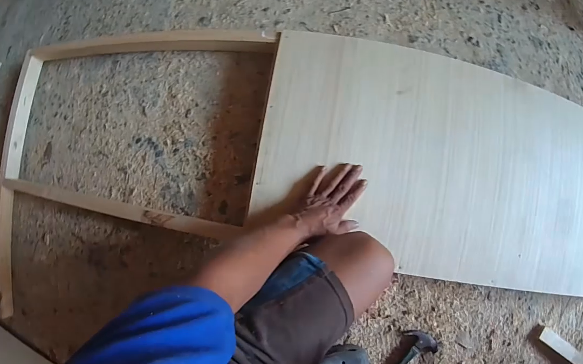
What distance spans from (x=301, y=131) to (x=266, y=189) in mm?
138

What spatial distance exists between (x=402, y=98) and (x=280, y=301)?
0.471 metres

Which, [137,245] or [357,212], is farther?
[137,245]

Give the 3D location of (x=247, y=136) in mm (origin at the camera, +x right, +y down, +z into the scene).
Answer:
(-101, -105, 759)

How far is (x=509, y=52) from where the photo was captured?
0.705 metres

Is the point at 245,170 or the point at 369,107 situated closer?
the point at 369,107

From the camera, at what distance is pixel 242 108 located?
76.7 centimetres

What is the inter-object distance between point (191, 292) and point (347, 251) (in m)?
0.277

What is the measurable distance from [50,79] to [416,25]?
3.721ft

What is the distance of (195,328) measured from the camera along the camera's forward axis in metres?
0.244

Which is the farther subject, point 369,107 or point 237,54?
point 237,54

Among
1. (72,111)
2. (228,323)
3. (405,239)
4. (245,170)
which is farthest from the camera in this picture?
(72,111)

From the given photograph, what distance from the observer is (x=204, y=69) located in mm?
783

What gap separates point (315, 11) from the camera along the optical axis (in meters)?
0.766

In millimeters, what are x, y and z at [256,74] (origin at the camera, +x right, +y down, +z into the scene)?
(-82, -263, 772)

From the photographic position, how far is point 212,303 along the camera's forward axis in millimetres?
290

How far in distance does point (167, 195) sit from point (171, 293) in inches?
21.04

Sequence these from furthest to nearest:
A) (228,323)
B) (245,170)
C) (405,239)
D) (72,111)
1. (72,111)
2. (245,170)
3. (405,239)
4. (228,323)

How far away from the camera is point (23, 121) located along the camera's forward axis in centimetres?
81.7

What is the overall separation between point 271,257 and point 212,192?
35.5cm

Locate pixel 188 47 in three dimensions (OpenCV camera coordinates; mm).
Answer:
(-266, -360, 794)

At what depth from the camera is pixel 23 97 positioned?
800 millimetres

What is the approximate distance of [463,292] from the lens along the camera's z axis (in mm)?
675
